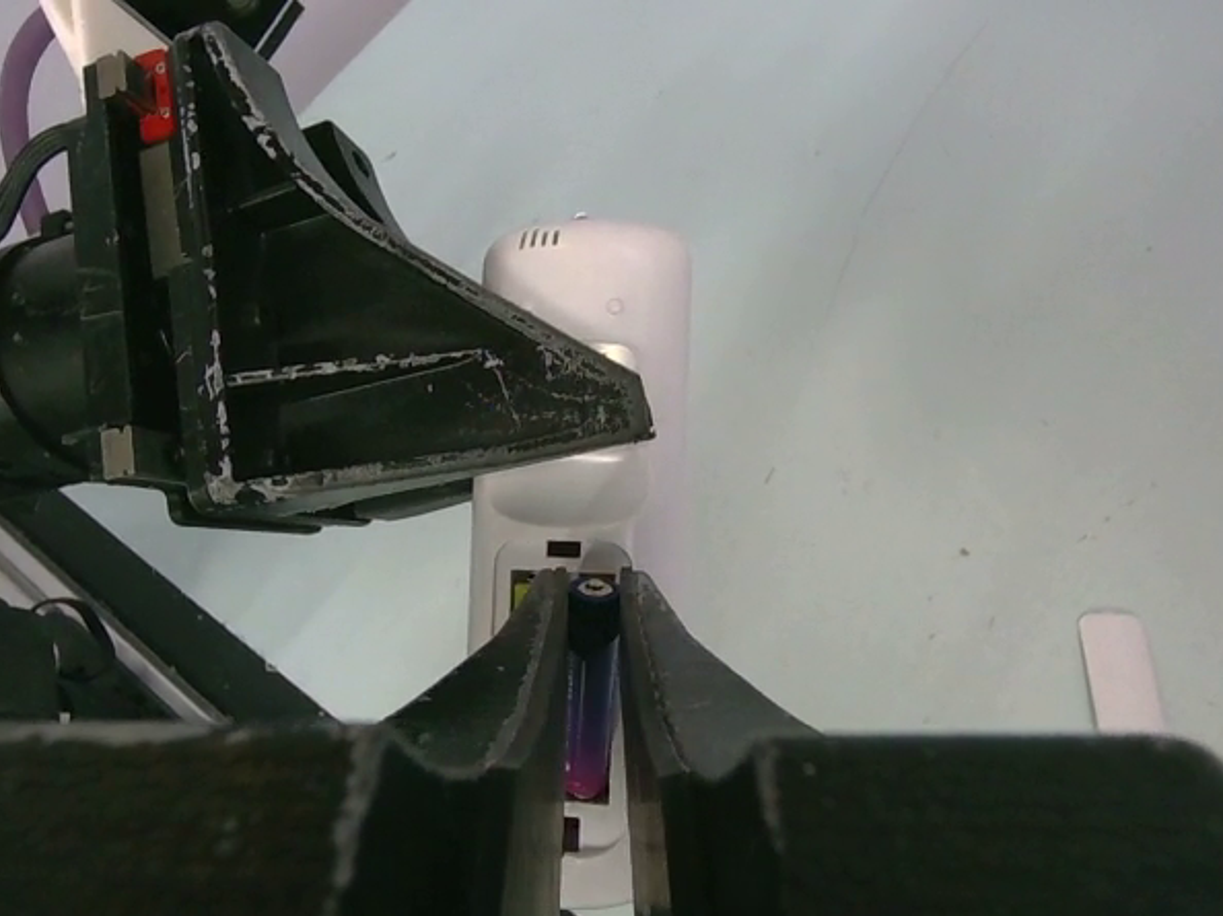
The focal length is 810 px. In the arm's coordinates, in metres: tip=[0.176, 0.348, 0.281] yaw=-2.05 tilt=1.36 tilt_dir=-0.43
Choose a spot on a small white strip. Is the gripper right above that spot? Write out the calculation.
Small white strip: at (1116, 653)
Going straight down, the gripper lands at: (595, 590)
Error right in the image ≈ 0.187 m
Error up in the image ≈ 0.051 m (as if seen from straight overhead; perspective puts the point's pixel below the landing spot)
Image right, in the arm's axes = (cos(yaw), sin(yaw)) = (cos(-2.05), sin(-2.05)) = (-0.461, -0.887)
Image up, in the arm's axes = (-sin(yaw), cos(yaw)) = (0.887, -0.461)
Move = error right × image right + error up × image up = 0.187 × (-0.461, -0.887) + 0.051 × (0.887, -0.461) = (-0.041, -0.189) m
Target = tip + move = (0.176, 0.348) + (-0.041, -0.189) = (0.135, 0.159) m
Distance to move = √((-0.041)² + (-0.189)²) = 0.193 m
Lined up (within 0.02 m)? 0.193 ≥ 0.02, so no
